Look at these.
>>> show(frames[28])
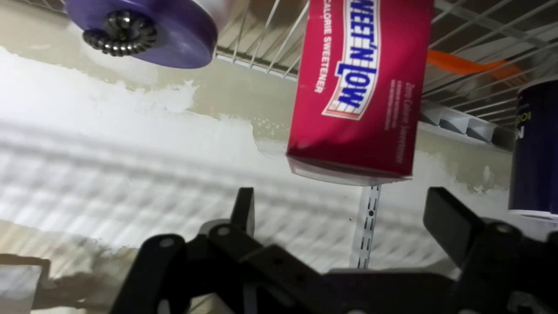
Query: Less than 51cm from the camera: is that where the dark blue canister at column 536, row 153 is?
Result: yes
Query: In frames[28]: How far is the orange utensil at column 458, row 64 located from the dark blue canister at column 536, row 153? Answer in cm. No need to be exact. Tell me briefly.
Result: approx 11cm
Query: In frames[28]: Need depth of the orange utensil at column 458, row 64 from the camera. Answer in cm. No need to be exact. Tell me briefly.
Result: The orange utensil at column 458, row 64 sits about 32cm away.
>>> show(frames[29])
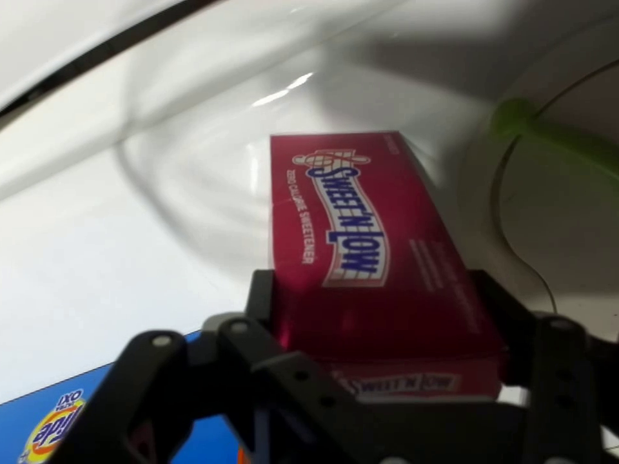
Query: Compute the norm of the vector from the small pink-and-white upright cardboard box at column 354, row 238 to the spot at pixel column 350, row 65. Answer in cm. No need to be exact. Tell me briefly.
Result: Straight line: 12cm.
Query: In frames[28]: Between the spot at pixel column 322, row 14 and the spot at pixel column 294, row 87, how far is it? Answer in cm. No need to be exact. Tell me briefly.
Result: It's about 33cm.
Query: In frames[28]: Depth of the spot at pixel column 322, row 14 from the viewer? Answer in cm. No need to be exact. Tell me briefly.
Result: 17cm.
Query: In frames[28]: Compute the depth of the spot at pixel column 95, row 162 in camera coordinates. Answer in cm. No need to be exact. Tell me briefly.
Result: Somewhere near 42cm.
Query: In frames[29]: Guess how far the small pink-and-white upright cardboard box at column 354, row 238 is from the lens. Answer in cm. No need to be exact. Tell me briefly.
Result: That's 17cm.
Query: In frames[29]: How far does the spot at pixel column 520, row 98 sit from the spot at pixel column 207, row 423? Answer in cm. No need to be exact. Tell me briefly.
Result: 24cm
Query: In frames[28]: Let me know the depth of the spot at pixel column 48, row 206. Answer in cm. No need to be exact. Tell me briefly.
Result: The camera is 41cm from the spot at pixel column 48, row 206.
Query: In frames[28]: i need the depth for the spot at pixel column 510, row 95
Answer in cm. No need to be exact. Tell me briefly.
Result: Close to 37cm.
